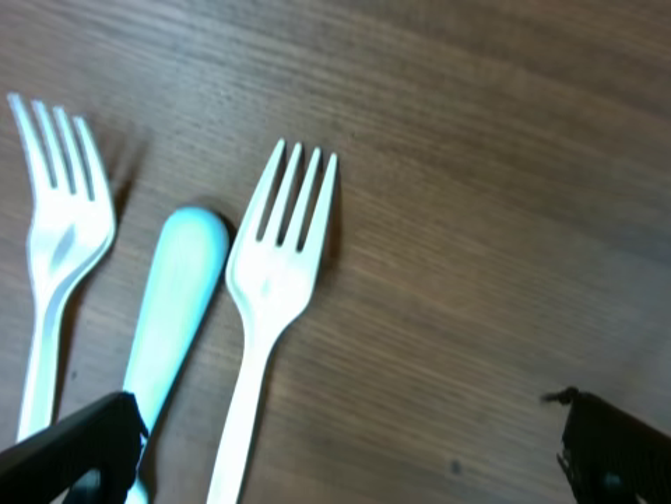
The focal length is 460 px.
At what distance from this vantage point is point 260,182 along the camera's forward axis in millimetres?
143

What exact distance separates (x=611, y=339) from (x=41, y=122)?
0.202 metres

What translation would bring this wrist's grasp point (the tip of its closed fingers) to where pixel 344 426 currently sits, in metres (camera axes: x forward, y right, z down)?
(0.071, 0.000, 0.030)

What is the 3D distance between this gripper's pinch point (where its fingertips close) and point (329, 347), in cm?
6.5

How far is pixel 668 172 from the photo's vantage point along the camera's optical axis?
0.448ft

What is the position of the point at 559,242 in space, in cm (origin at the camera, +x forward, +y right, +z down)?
(14.4, 7.3, -0.3)

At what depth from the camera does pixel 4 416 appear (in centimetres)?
17.7

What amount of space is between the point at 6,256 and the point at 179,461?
0.317 feet

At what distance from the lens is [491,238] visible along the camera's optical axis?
146 millimetres

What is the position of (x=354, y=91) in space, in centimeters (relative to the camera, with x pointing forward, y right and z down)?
(13.9, 0.6, -4.9)

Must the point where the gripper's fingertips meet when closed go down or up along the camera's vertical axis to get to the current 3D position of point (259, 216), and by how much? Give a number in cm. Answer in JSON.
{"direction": "up", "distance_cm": 4.5}

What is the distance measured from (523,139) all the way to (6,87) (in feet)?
0.539

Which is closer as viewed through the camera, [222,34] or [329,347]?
[222,34]

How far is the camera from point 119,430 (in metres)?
0.089

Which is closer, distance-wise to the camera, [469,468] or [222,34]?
[222,34]

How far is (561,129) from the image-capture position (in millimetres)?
136

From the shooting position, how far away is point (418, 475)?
6.62 inches

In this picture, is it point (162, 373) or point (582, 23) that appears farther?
point (162, 373)

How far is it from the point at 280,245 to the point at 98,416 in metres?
0.072

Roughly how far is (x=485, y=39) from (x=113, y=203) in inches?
5.06

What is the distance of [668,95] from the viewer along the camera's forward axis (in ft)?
0.431

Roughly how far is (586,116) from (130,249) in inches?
6.04

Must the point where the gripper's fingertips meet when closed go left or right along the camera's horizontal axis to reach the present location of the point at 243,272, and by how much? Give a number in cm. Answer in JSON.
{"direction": "left", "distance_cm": 3.1}

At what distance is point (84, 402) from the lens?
173mm

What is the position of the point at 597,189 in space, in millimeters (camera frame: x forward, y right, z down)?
(140, 83, -20)
